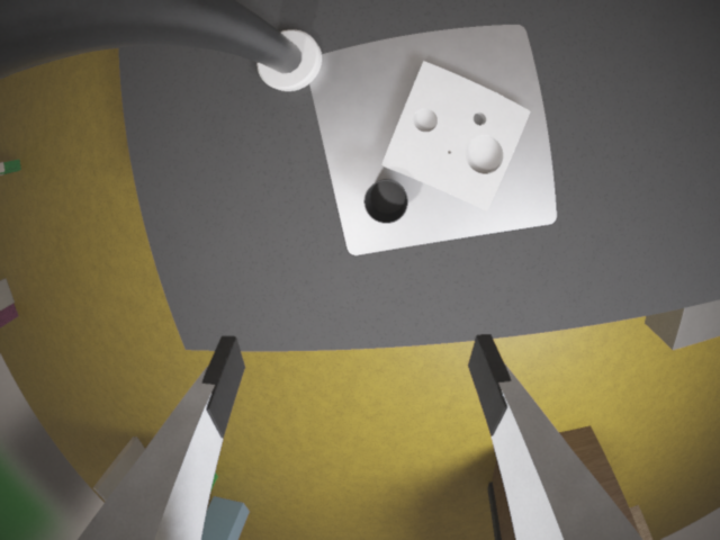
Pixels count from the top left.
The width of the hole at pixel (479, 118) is 1.8 cm.
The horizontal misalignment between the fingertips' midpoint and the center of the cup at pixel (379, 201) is 0.7 cm.
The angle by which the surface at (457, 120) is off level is 0°.
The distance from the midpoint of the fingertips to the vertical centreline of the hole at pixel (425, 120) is 11.9 cm.
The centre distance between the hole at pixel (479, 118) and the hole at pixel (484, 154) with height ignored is 4.8 cm.
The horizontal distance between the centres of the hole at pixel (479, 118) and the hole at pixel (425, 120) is 7.2 cm.
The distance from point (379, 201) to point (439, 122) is 13.7 cm.
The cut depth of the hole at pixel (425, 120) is 1.3 cm.
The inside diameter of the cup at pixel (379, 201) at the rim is 5.3 cm.
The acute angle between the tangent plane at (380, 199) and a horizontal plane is 0°.
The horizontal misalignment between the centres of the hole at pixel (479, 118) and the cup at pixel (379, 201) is 16.5 cm.
